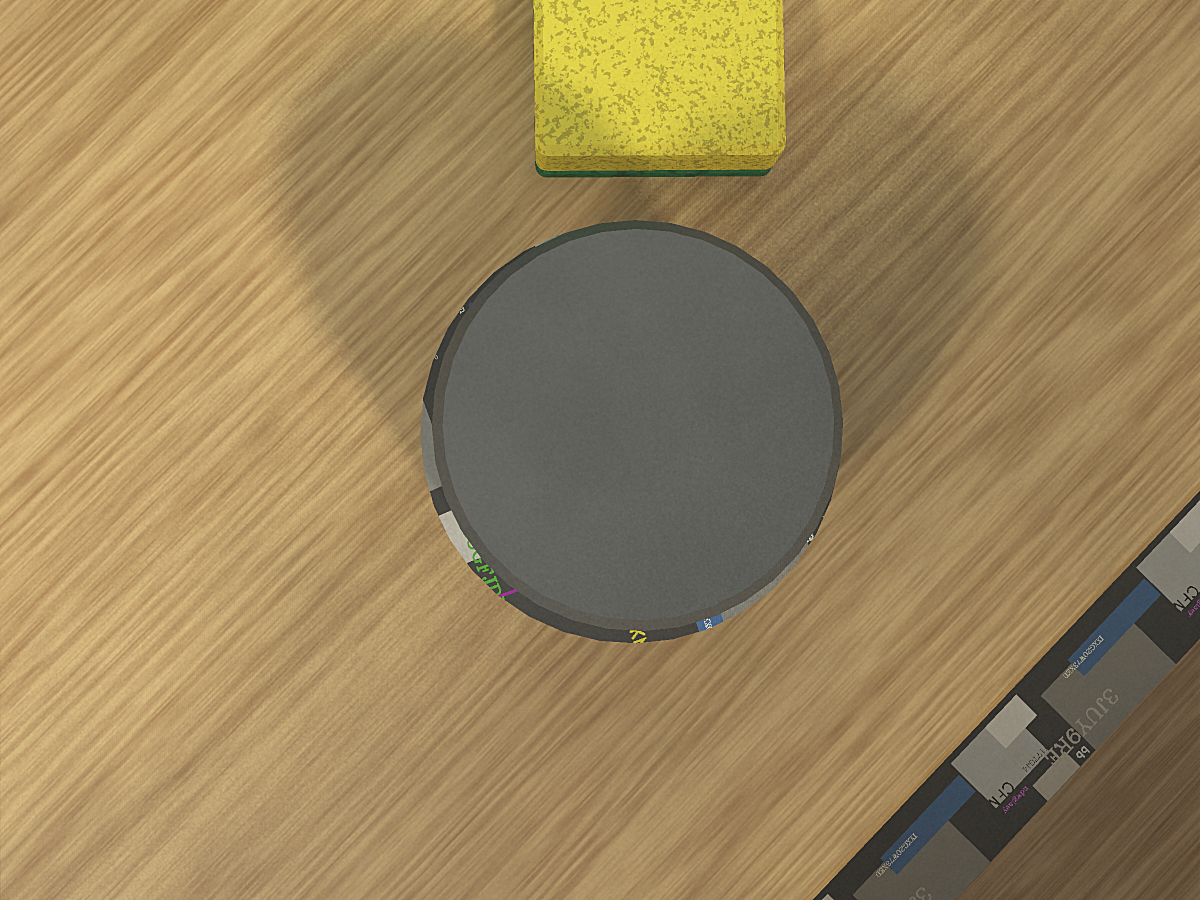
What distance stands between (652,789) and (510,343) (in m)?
0.137

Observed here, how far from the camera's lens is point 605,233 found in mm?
293

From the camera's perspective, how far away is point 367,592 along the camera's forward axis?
38.2 centimetres

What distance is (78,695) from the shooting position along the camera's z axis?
378mm

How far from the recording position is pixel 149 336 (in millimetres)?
383

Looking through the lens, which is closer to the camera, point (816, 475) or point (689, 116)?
point (816, 475)

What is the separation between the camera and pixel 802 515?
0.292 m

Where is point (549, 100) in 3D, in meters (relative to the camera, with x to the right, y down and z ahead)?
(-0.011, -0.078, 0.366)

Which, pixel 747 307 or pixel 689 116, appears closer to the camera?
pixel 747 307

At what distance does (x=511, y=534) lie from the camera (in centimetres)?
28.9

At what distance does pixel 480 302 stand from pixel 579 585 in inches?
2.10

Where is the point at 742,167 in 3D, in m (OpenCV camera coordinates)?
(0.033, -0.066, 0.381)

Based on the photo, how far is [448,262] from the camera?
0.387 metres

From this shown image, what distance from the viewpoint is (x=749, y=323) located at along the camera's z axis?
29.3 cm

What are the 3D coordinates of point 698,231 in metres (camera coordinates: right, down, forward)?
(0.018, -0.040, 0.296)

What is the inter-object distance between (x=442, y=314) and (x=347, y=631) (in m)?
0.078

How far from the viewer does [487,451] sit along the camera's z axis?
0.951 feet

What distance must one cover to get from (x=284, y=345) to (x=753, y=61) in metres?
0.127

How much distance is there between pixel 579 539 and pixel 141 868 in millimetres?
156

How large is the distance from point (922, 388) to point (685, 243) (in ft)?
0.383
